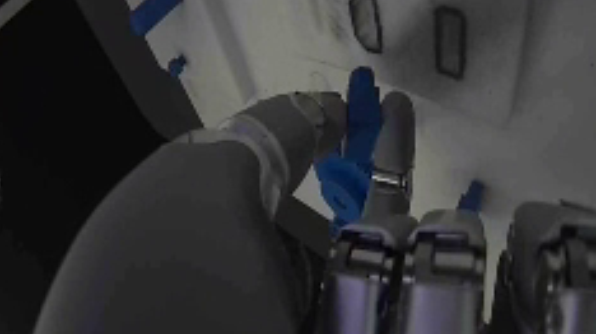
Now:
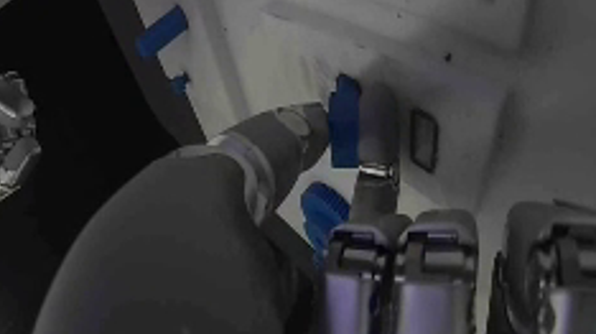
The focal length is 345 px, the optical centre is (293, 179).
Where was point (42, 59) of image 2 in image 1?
[31, 87]
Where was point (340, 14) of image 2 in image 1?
out of view
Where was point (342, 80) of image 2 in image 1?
[356, 1]
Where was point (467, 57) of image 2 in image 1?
out of view
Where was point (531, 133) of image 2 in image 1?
[560, 10]
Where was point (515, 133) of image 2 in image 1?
[544, 14]
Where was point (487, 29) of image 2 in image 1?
out of view
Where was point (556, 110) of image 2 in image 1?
out of view
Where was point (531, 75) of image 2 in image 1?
out of view
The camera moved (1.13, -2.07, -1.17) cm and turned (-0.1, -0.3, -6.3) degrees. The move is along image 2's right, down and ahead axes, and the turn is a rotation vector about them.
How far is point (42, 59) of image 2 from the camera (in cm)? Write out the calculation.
Same point in image 1: (31, 87)
Lens distortion: too large to triangulate
Depth ≈ 107.5 cm
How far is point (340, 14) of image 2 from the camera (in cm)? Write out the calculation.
Same point in image 1: out of view, so can't triangulate
Depth ≈ 13.1 cm
